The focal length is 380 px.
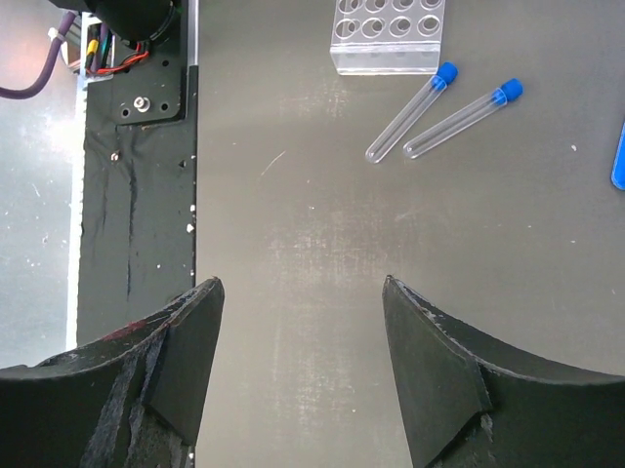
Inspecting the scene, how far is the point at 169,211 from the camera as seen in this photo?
328mm

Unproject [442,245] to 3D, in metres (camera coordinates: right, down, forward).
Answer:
(0.093, 0.006, 0.271)

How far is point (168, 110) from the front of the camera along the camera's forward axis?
1.081 ft

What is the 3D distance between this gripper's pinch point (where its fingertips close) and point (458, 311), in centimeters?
16.0

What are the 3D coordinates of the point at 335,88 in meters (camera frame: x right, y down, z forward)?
(0.018, -0.118, 0.301)

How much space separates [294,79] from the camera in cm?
31.1

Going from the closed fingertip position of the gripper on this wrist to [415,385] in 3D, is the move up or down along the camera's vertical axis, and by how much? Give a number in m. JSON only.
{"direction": "down", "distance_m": 0.021}

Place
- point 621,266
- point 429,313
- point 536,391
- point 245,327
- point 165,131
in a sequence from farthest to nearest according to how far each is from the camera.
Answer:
point 165,131, point 245,327, point 621,266, point 429,313, point 536,391

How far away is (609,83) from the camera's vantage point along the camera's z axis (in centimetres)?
25.2

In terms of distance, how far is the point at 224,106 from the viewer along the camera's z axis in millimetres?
325

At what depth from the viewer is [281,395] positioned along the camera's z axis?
293 millimetres

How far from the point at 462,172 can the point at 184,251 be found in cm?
22.8

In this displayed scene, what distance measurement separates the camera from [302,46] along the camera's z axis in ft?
1.021

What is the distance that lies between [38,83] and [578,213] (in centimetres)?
48.2

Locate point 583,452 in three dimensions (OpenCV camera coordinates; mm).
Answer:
(33, 27, 47)

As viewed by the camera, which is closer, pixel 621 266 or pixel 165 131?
pixel 621 266

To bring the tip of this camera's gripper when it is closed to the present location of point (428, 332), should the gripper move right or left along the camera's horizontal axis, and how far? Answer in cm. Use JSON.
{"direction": "right", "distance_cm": 3.2}

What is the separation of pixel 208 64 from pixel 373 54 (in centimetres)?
15.1

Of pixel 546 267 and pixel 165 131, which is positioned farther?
pixel 165 131

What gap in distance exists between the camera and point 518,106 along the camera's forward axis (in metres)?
0.265

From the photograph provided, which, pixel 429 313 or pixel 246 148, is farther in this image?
pixel 246 148

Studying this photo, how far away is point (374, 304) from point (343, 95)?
0.536 feet

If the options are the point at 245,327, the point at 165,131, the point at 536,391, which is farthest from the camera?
the point at 165,131

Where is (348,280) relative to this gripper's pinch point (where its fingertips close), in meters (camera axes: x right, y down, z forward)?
(0.030, 0.012, 0.138)

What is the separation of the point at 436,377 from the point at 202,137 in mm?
294

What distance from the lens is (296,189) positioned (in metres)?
0.303

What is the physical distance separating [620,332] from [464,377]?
23.8 centimetres
